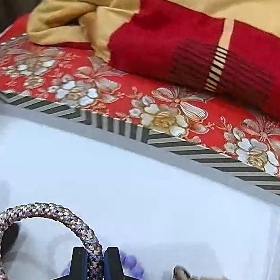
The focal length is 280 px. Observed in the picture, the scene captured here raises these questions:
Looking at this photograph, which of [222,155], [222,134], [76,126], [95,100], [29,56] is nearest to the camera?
[222,155]

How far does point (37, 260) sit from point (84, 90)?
0.20m

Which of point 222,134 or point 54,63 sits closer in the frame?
point 222,134

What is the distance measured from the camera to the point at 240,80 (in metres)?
0.29

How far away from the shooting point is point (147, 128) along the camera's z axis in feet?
0.78

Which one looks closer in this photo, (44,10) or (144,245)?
(144,245)

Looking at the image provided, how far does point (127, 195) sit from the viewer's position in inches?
9.16

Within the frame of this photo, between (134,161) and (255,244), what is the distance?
0.436ft

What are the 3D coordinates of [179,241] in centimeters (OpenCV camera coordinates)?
(3.3, 8.0, 20.8)

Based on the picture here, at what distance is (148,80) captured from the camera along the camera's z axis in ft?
1.11

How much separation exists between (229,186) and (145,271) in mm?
109

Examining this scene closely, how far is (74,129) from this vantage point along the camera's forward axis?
10.59 inches

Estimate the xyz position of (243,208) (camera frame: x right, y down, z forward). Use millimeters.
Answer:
(95, 57, 231)

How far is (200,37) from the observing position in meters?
0.32

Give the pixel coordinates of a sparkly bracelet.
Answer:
[41,213]

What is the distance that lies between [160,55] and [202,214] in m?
0.18

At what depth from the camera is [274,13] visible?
0.32m

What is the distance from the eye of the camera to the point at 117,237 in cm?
20.8
